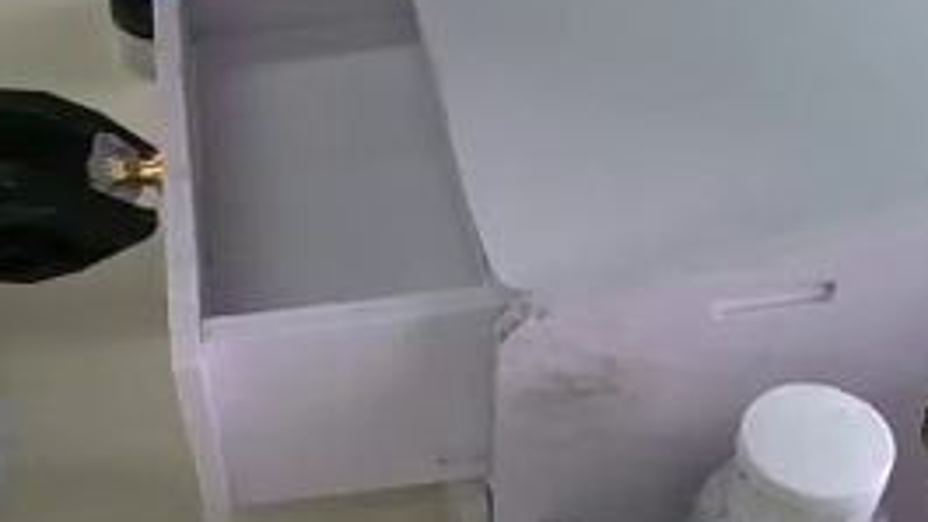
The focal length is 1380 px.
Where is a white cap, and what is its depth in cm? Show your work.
Position in the image: (814, 450)
Endpoints: (735, 451), (881, 500)
Size in pixels = sqrt((881 - 735)**2 + (500 - 451)**2) = 154 px
Actual size ~ 2.2 cm
Depth = focal length * actual size / size in pixels = 1380 * 2.2 / 154 = 19.7 cm
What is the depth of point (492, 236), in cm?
23.3
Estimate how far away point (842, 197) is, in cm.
23.1
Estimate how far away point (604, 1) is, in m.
0.28
